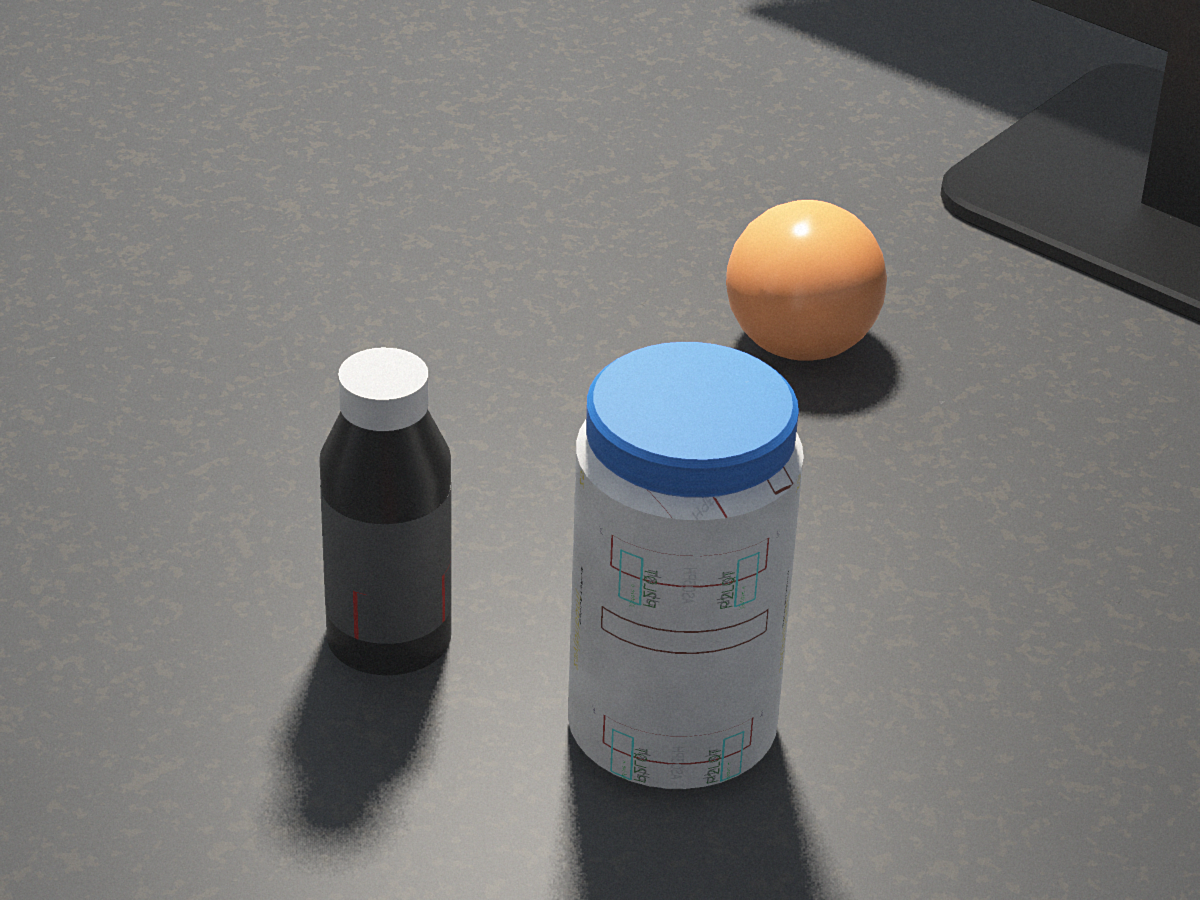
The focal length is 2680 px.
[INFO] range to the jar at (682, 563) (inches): 33
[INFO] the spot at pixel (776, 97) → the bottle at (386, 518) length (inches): 18
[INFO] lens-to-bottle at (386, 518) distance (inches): 36
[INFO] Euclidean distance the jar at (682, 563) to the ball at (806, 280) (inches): 10
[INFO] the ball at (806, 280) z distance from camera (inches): 42
